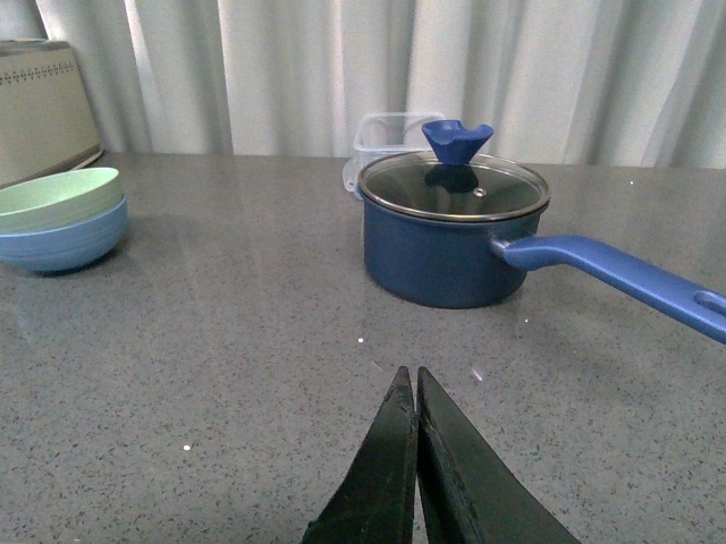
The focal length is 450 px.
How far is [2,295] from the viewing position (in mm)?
407

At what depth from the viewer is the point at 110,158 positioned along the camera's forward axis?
2.571 ft

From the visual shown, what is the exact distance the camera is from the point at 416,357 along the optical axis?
0.33 meters

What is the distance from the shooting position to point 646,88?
2.276 ft

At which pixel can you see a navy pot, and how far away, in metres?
(450, 232), 0.344 metres

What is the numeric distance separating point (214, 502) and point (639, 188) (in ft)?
2.23

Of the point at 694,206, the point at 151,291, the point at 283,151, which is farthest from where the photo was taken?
the point at 283,151

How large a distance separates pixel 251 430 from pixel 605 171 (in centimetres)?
68.1

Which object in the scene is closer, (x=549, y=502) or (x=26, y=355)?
(x=549, y=502)

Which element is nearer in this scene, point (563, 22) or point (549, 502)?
point (549, 502)

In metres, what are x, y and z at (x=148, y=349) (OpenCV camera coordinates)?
(-0.164, 0.055, 0.342)

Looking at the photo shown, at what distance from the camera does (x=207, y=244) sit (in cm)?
49.6

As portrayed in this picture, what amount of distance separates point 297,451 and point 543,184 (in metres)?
0.30

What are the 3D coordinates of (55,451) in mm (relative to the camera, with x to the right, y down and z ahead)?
(-182, 103, 264)

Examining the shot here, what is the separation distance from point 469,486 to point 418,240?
29.9 centimetres

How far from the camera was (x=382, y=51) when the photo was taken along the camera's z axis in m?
0.69

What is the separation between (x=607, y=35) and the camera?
65.9cm

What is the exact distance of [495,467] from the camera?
6.9 centimetres
